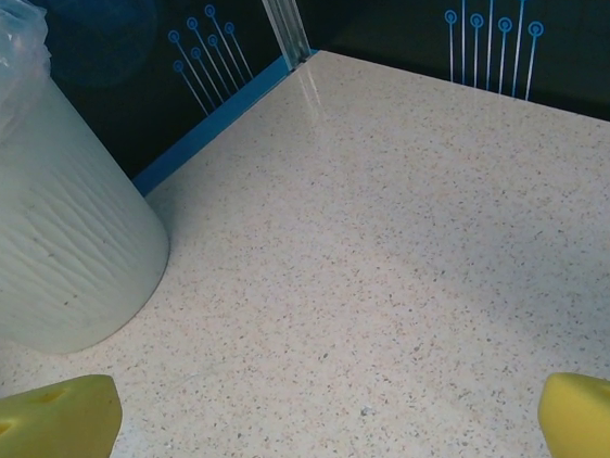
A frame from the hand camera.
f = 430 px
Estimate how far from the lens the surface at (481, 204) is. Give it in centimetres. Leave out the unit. 45.1
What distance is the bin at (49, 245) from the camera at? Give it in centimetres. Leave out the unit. 39.4
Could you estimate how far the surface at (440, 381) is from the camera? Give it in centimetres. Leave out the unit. 35.4
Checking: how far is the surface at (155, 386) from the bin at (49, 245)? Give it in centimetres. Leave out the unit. 17.2
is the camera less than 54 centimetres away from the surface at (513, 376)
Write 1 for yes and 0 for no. 1
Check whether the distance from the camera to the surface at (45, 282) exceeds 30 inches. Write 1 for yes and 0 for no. 0
